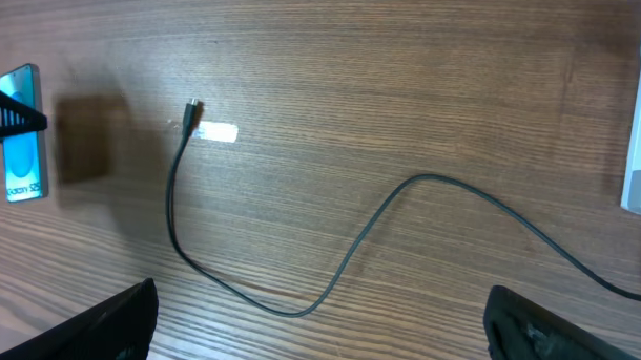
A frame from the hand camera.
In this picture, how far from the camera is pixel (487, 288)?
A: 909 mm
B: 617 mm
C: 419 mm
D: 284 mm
D

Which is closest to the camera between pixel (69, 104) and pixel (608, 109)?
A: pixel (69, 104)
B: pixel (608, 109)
B

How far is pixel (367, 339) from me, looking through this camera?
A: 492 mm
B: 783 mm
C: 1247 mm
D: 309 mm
D

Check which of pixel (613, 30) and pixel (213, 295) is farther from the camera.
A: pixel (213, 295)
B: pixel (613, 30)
A

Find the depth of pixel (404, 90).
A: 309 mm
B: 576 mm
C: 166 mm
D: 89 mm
A

